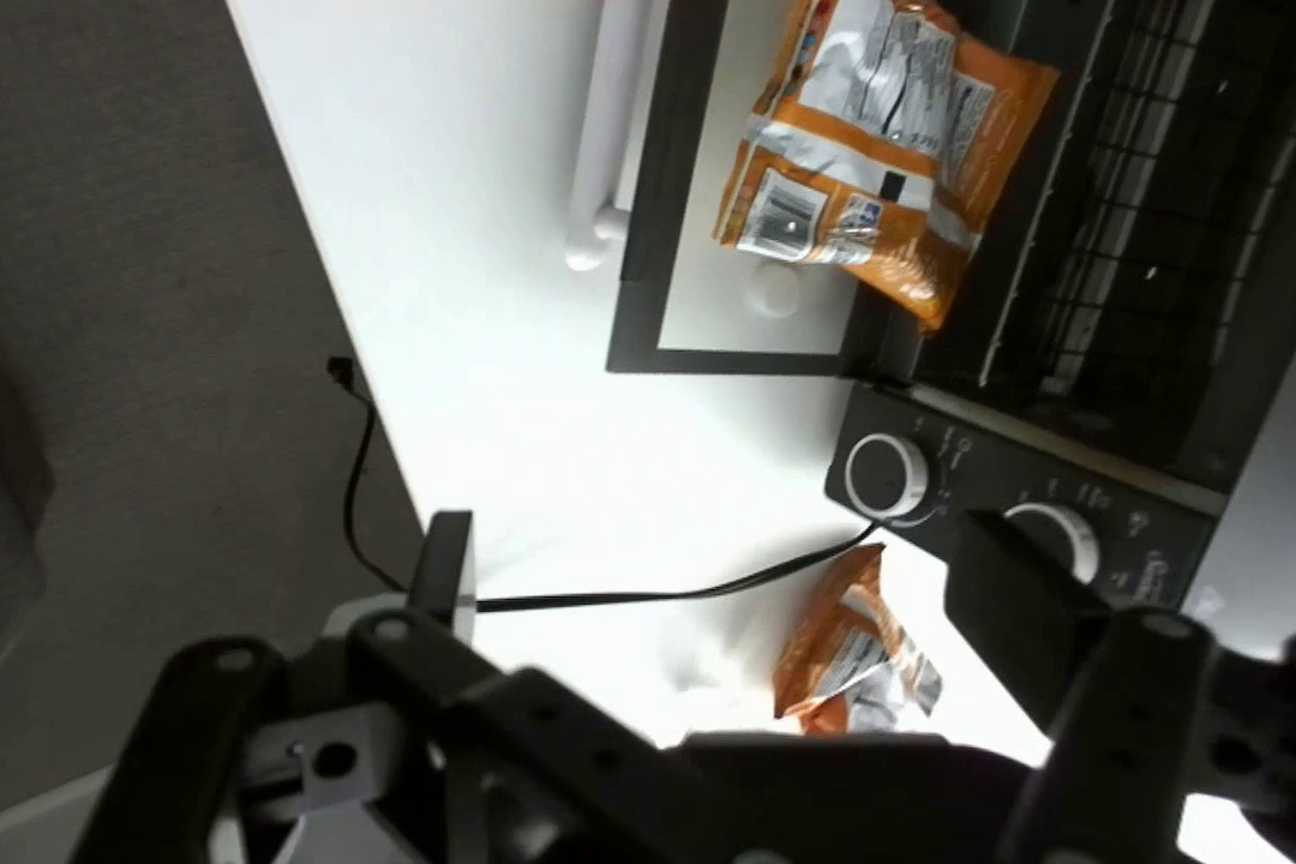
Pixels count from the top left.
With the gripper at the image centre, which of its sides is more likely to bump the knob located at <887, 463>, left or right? right
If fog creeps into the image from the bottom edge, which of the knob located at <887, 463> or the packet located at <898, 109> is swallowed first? the knob
